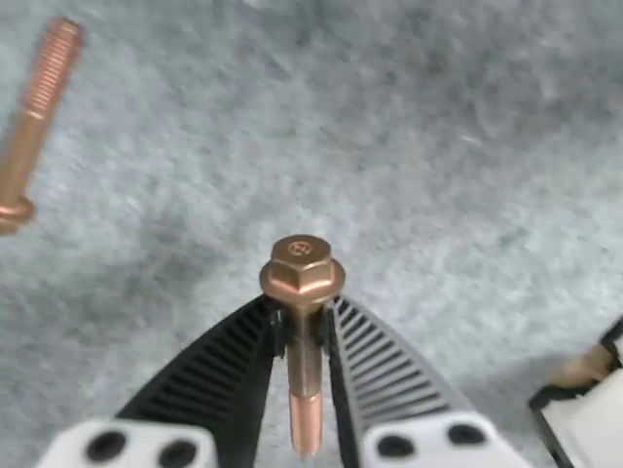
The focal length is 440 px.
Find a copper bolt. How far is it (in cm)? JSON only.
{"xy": [63, 34], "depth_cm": 13.2}
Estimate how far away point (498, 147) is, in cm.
16.4
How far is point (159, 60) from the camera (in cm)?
13.9
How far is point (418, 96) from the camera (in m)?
0.15
